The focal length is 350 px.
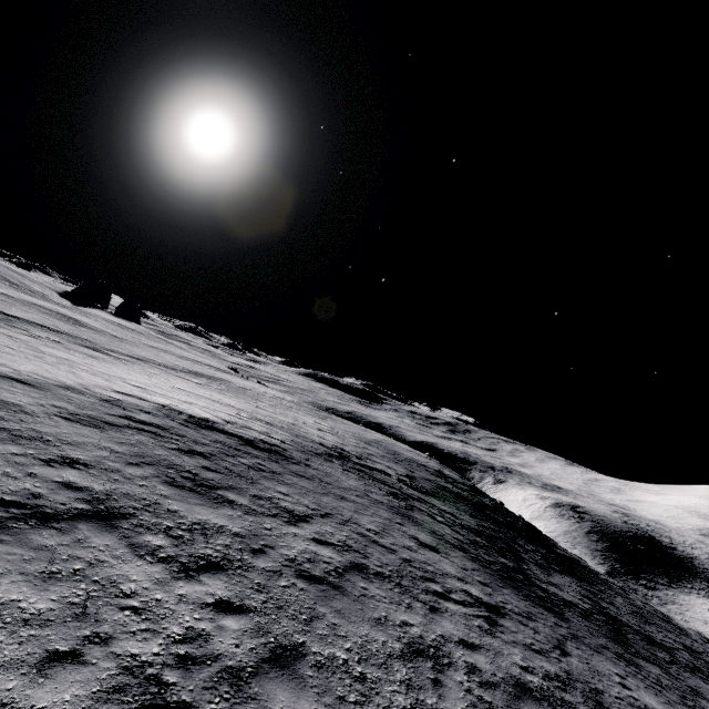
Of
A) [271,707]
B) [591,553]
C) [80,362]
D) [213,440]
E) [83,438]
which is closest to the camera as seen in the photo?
[271,707]

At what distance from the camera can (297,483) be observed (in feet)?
44.0

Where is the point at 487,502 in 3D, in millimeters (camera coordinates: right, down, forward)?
(11573, 12822, 30734)

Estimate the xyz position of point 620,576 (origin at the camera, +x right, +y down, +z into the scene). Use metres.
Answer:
(46.93, 39.12, 62.44)

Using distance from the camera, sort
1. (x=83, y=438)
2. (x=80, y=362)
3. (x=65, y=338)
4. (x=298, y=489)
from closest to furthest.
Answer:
(x=83, y=438), (x=298, y=489), (x=80, y=362), (x=65, y=338)

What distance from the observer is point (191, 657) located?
15.0 ft

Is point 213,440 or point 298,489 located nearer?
point 298,489

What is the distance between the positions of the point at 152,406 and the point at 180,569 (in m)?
11.0

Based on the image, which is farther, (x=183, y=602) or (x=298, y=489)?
(x=298, y=489)

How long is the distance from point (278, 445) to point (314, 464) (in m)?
1.99

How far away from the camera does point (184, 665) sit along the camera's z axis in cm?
442

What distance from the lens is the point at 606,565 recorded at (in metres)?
65.4

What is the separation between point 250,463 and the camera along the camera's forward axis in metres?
13.2

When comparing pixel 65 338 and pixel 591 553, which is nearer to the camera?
pixel 65 338

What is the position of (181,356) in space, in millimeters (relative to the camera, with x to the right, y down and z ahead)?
(-23750, 228, 48562)

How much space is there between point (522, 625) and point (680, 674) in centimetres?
1131

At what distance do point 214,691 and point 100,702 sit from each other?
1.21 meters

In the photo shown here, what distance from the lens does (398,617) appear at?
7.81 metres

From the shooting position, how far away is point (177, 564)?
621 centimetres

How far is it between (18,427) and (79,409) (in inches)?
115

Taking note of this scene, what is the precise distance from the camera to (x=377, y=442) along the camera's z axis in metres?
33.5

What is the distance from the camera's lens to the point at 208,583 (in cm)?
608

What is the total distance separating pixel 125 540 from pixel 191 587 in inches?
60.2
